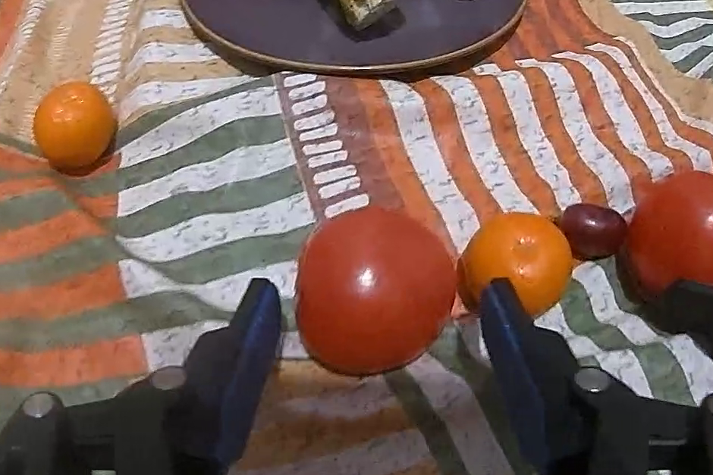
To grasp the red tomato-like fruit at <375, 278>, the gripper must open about 4.1 cm.
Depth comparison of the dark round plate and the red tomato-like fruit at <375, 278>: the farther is the dark round plate.
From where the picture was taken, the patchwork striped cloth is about 12.8 cm away.
